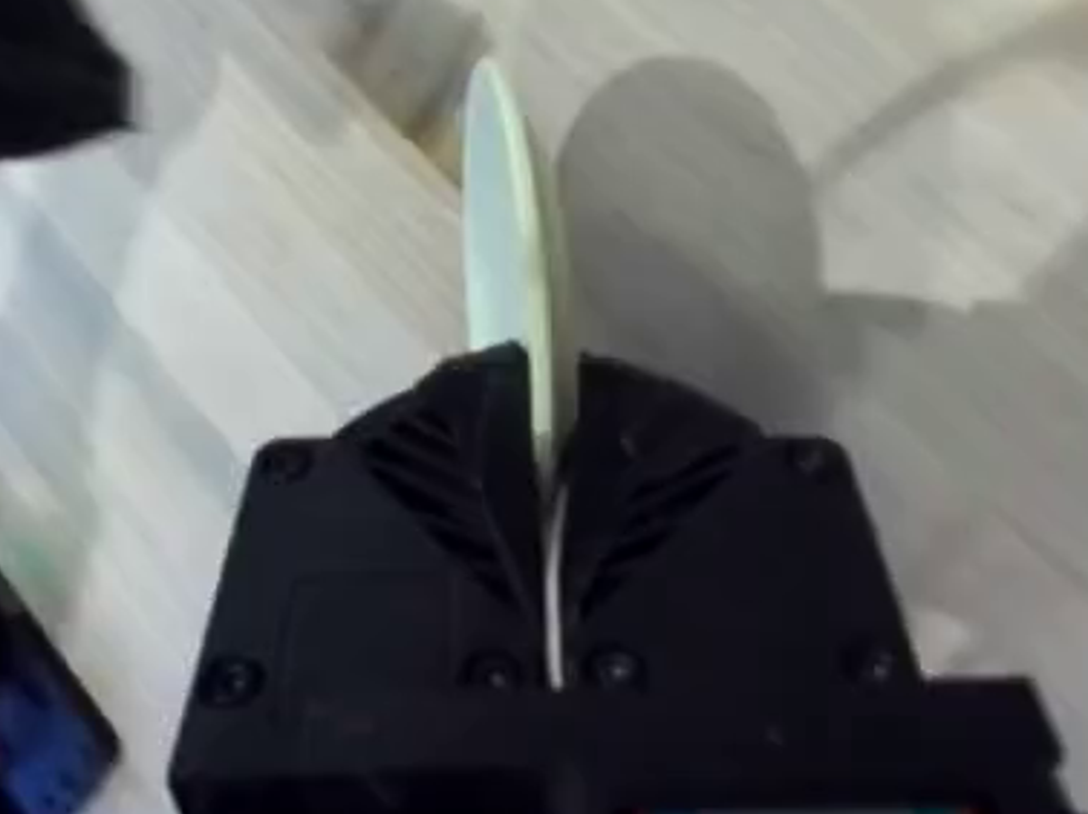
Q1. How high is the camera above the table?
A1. The camera is at 269 millimeters.

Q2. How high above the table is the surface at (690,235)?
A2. Its height is 0 millimeters.

